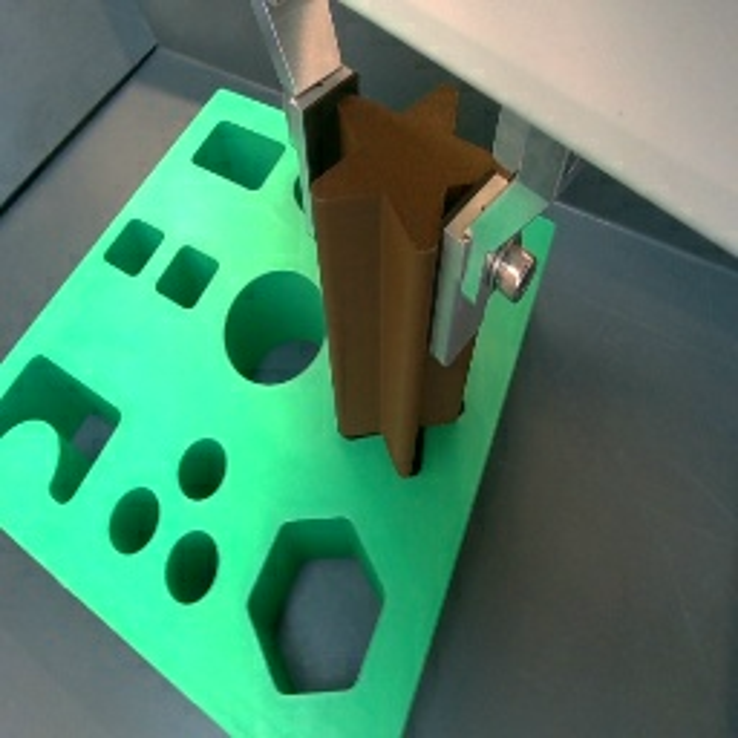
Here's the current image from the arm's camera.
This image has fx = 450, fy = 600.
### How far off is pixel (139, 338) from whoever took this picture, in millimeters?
228

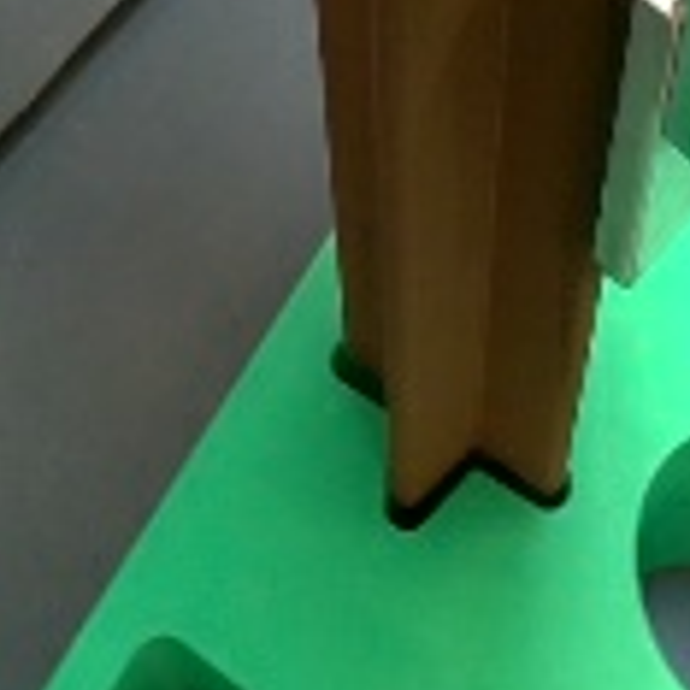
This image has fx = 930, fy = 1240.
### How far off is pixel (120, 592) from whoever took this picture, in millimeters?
186

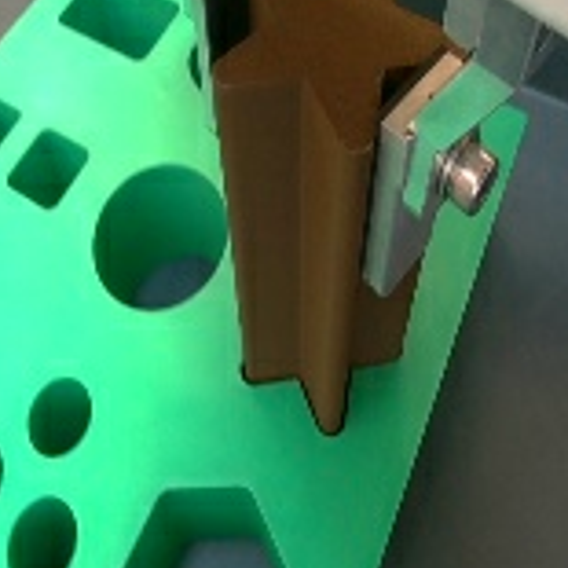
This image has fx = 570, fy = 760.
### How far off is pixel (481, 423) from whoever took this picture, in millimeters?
239

